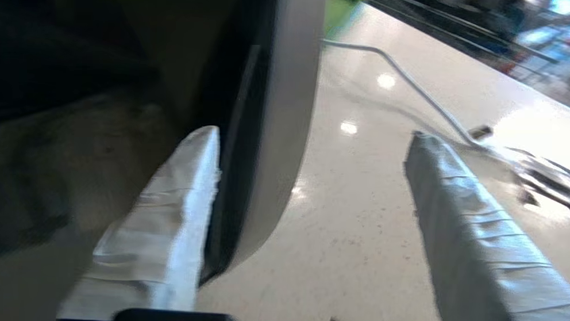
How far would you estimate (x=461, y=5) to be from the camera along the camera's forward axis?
993 mm

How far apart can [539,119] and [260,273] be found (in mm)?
546

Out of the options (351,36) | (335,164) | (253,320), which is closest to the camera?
(253,320)

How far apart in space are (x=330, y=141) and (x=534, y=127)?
0.364 meters

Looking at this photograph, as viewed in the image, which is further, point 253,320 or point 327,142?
point 327,142

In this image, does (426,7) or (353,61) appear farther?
(426,7)

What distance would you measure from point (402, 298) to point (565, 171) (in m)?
0.360

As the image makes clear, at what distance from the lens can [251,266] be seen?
32.4 centimetres

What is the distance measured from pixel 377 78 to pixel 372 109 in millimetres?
77

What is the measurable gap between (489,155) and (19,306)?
543 mm

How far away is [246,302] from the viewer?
303 mm

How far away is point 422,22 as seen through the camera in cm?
105.3

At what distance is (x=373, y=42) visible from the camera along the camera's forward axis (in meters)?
0.627

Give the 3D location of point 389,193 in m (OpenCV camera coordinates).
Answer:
(0.120, 0.037, 0.428)

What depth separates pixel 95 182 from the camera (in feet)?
1.041

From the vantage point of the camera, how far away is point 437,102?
562mm

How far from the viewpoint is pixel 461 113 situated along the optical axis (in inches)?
22.19

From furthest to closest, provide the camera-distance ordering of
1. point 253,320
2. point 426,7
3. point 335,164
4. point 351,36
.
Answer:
1. point 426,7
2. point 351,36
3. point 335,164
4. point 253,320

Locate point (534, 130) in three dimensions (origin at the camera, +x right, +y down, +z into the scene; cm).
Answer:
(39.1, -4.7, 58.2)

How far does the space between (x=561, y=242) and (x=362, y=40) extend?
401 mm

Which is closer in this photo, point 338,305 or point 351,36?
point 338,305

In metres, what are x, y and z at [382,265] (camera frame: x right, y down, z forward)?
(0.096, 0.103, 0.364)

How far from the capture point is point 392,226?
39.8cm
